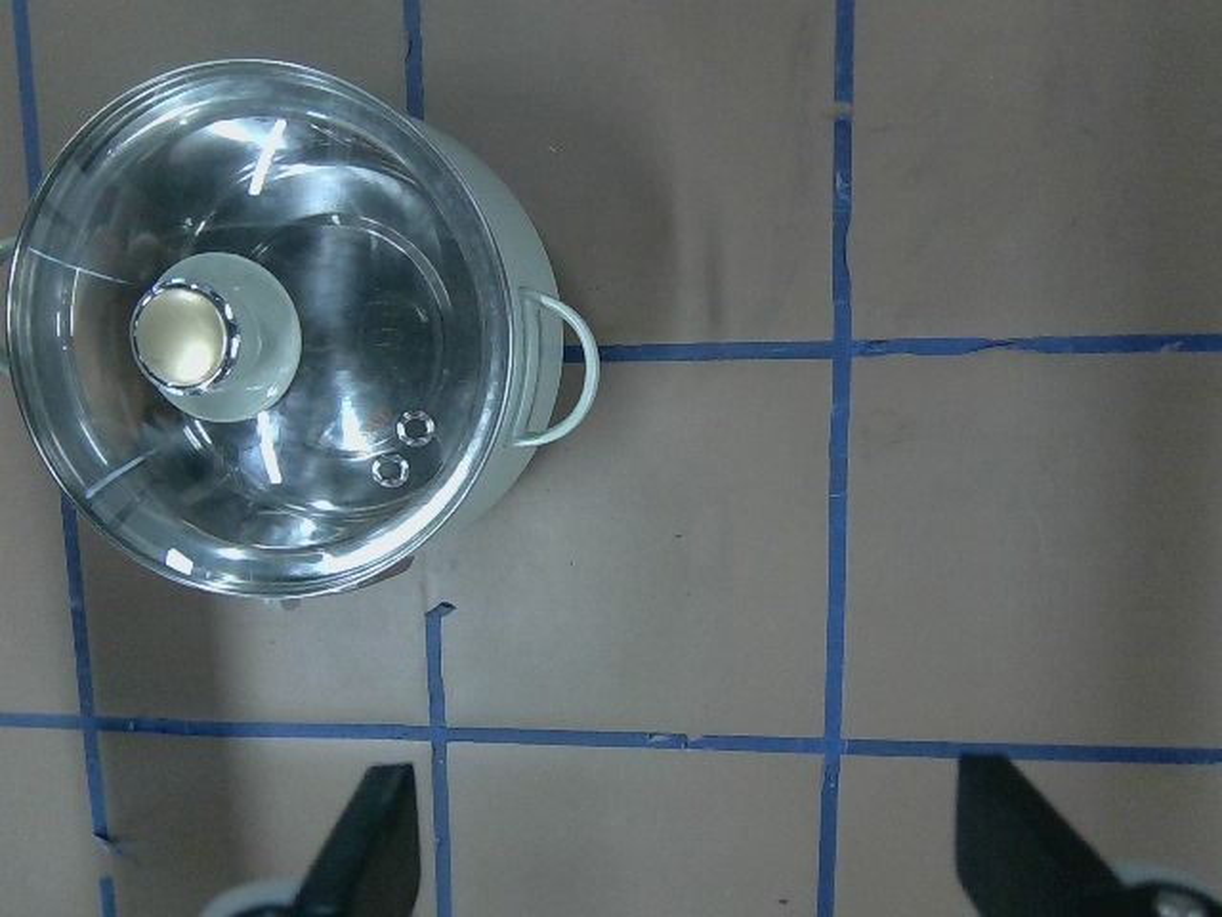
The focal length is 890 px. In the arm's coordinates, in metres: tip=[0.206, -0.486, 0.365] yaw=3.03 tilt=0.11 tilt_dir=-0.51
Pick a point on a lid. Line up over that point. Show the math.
Lid: pixel (260, 295)
Going straight down, the gripper lands at: (703, 513)
Error right in the picture ≈ -0.177 m
Error up in the picture ≈ 0.115 m
Picture right, in the arm's axes = (cos(yaw), sin(yaw)) = (cos(3.03), sin(3.03)) = (-0.994, 0.111)
Picture up, in the arm's axes = (-sin(yaw), cos(yaw)) = (-0.111, -0.994)
Move = error right * picture right + error up * picture up = -0.177 * (-0.994, 0.111) + 0.115 * (-0.111, -0.994) = (0.163, -0.134) m
Goal = tip + move = (0.206, -0.486) + (0.163, -0.134) = (0.369, -0.620) m
Length of the move = sqrt(0.163^2 + (-0.134)^2) = 0.211 m
Lined up before moving (within 0.02 m)? 0.211 >= 0.02, so no
